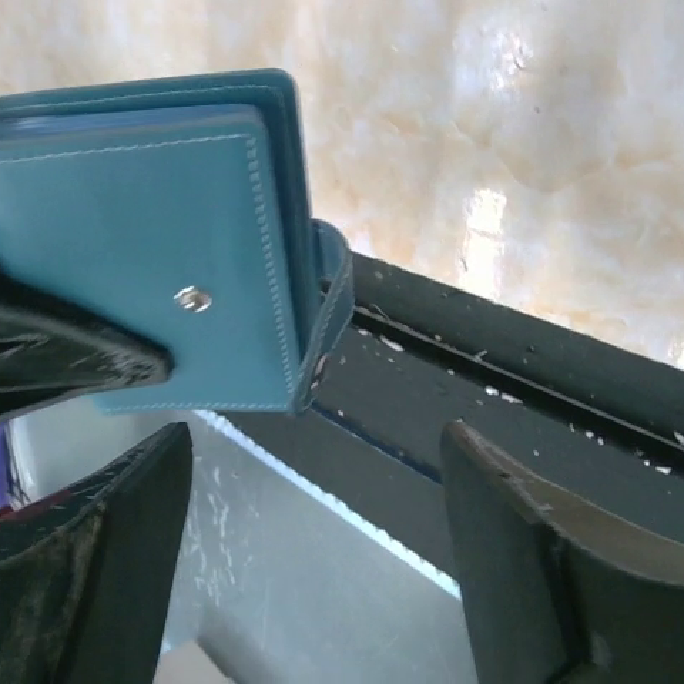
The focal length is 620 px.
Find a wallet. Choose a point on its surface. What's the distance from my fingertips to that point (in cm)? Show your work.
Where the fingertips would meet: at (316, 431), depth ≈ 14.9 cm
Wallet: at (133, 181), depth ≈ 13.3 cm
Ahead = object depth − fingertip depth = 13.3 − 14.9 = -1.6 cm
Right of the fingertips ≈ -3.9 cm
Down from the fingertips ≈ -5.6 cm
Total distance = √(ahead² + right² + down²) = √((-1.6)² + (-3.9)² + (-5.6)²) = 7.0 cm
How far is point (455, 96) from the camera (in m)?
0.249
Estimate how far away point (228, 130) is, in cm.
12.6
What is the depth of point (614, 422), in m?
0.248
